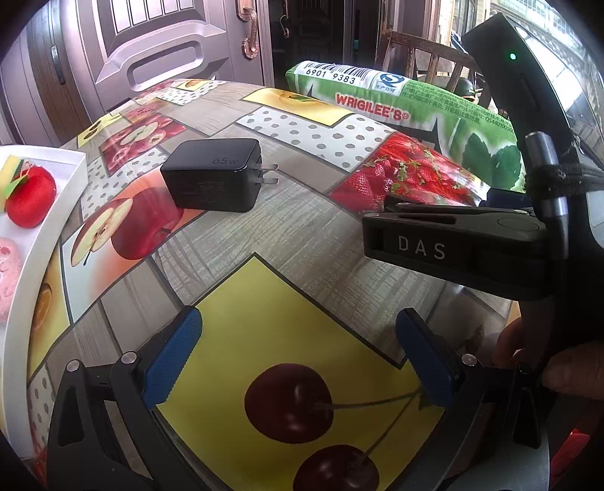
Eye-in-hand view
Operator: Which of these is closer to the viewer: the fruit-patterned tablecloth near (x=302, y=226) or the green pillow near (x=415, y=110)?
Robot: The fruit-patterned tablecloth
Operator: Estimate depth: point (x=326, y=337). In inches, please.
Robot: 4.1 in
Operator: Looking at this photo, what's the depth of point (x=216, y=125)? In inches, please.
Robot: 9.4 in
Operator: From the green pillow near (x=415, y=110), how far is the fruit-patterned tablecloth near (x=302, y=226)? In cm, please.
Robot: 41.5 cm
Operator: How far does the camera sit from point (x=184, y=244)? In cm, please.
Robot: 13.9 cm
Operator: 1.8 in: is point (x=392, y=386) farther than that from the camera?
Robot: Yes
